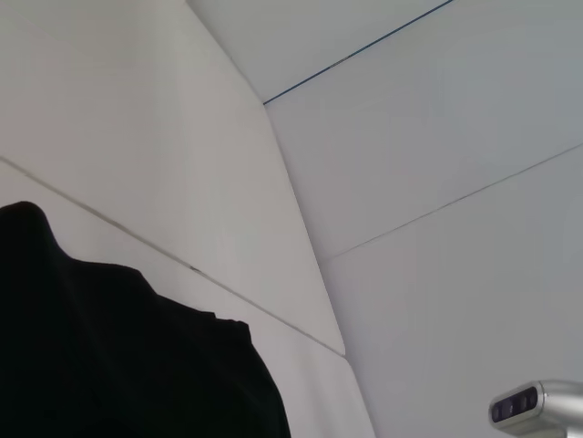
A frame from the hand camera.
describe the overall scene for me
Pale panel-like surfaces with thin seams fill most of the view, meeting along a slanted edge. A very dark, fabric-looking shape covers the lower left. A silvery device with a dark rounded face pokes in at the lower right.
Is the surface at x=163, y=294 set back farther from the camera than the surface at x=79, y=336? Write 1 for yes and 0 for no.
1
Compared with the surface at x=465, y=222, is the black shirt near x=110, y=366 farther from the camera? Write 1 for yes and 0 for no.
0
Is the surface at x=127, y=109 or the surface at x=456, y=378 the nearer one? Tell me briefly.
The nearer one is the surface at x=127, y=109.
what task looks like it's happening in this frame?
No clear task is visible, though it may involve handling the dark fabric-like item.
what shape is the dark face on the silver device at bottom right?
rounded, elongated oval
